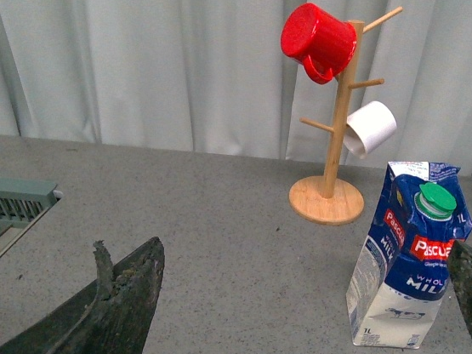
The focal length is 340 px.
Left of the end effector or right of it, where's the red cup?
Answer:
right
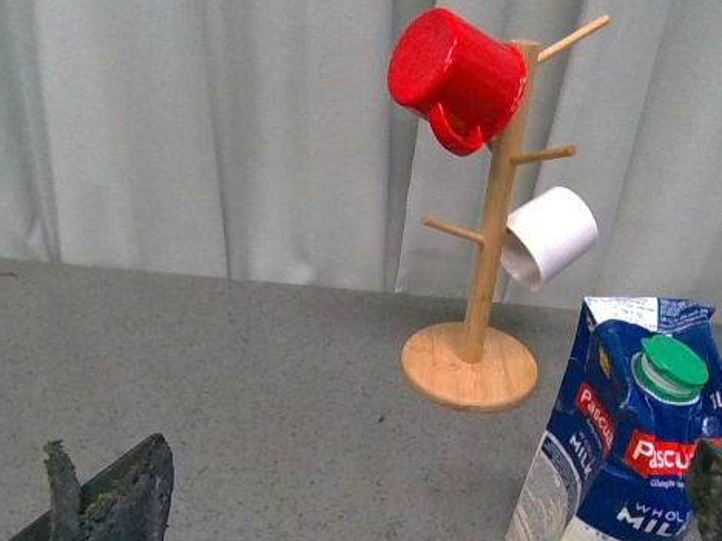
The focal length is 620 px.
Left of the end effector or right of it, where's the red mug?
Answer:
right
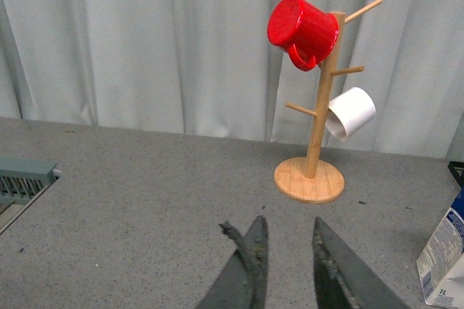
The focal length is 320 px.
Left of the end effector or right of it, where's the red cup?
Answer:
right
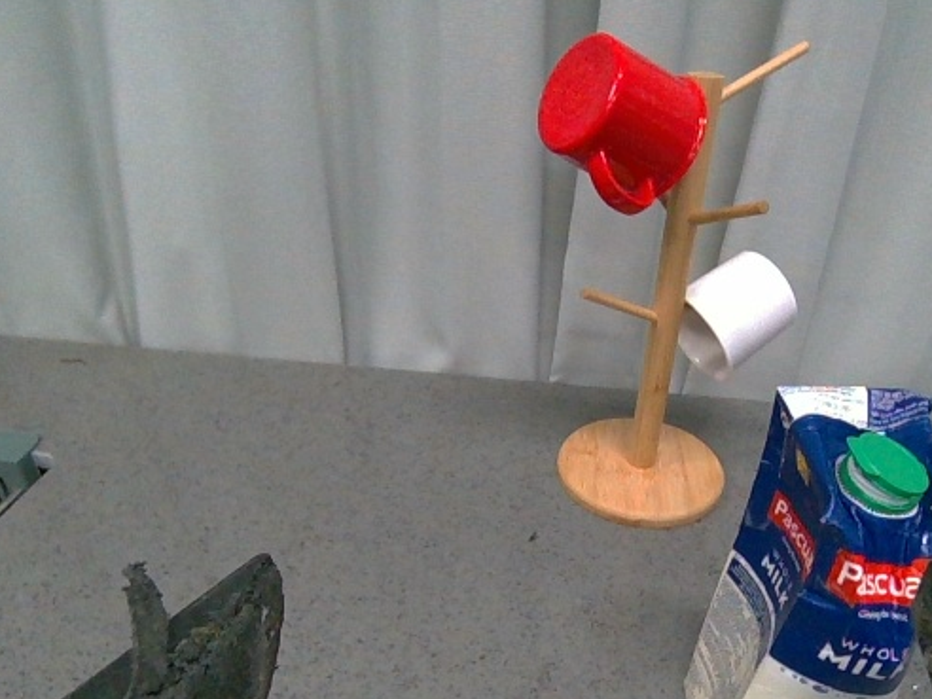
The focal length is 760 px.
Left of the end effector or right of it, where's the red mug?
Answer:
right
